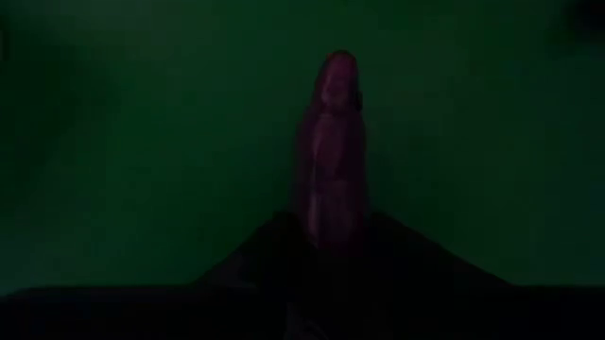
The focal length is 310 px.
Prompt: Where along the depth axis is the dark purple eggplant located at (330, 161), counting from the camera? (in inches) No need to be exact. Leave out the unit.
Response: 4

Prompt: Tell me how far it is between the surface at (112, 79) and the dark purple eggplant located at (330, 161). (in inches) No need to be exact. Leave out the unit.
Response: 5

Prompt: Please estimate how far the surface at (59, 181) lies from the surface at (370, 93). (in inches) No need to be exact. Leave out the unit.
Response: 6

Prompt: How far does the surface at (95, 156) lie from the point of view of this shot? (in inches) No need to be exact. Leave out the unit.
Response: 6

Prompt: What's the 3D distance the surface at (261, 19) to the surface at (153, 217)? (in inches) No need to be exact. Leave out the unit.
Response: 4

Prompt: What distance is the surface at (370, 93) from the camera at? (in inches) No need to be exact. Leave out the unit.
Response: 6

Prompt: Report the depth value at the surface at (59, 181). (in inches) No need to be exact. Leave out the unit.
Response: 6

